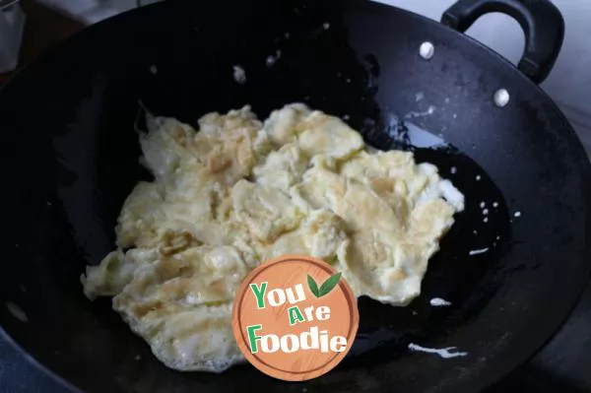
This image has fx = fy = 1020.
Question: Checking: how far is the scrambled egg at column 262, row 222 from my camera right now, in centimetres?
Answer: 50.9 centimetres

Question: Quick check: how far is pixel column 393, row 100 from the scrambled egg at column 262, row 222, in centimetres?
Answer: 11.4 centimetres

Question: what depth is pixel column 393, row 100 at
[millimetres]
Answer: 568 millimetres

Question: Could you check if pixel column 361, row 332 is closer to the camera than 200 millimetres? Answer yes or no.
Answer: no

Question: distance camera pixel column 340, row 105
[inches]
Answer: 22.5 inches

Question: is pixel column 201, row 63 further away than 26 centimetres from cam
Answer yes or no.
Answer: yes

